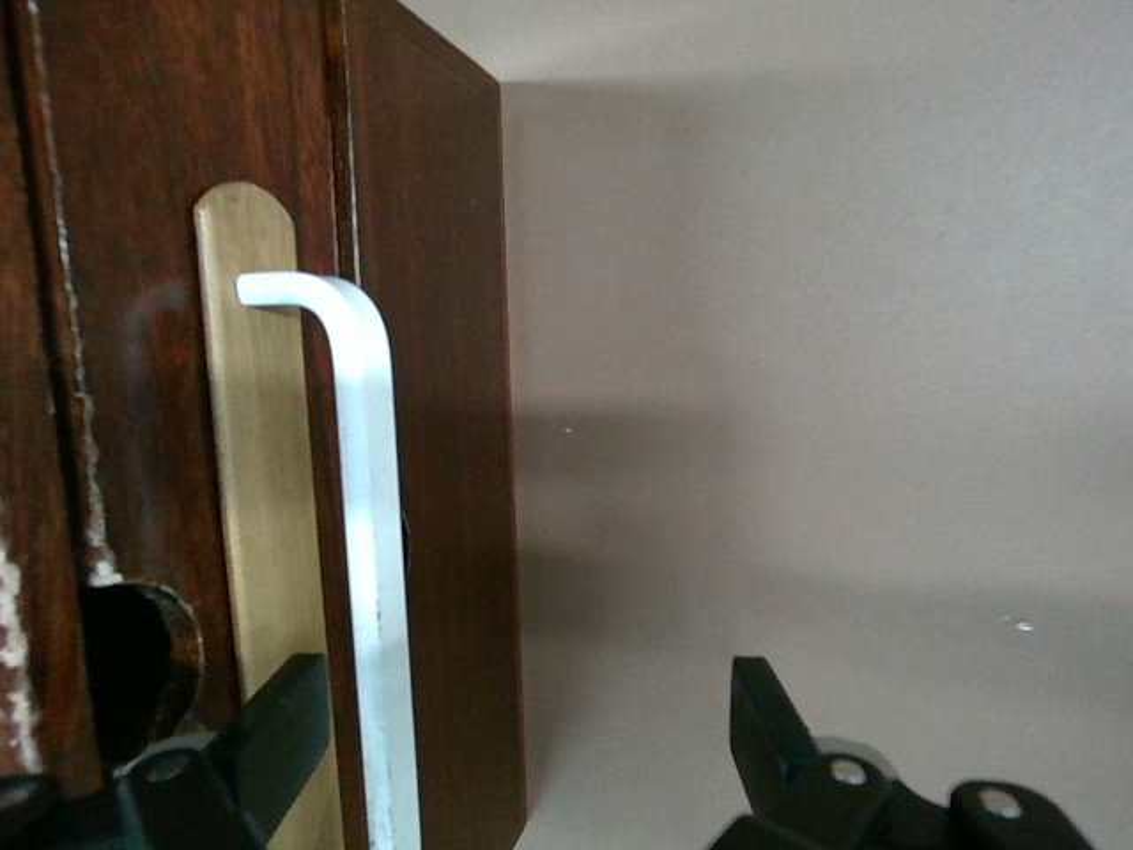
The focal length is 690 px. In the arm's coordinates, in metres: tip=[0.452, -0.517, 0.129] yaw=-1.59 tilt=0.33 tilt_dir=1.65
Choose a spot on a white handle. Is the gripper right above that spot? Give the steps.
White handle: at (344, 309)
Where the gripper would land: (655, 537)
Offset right in the picture ≈ -0.034 m
Offset up in the picture ≈ 0.091 m
Picture right, in the arm's axes = (cos(yaw), sin(yaw)) = (cos(-1.59), sin(-1.59)) = (-0.019, -1.000)
Picture up, in the arm's axes = (-sin(yaw), cos(yaw)) = (1.000, -0.019)
Move = offset right * picture right + offset up * picture up = -0.034 * (-0.019, -1.000) + 0.091 * (1.000, -0.019) = (0.092, 0.032) m
Target = tip + move = (0.452, -0.517) + (0.092, 0.032) = (0.544, -0.485) m
Distance to move = sqrt(0.092^2 + 0.032^2) = 0.097 m
Lined up (within 0.02 m)? 0.097 >= 0.02, so no
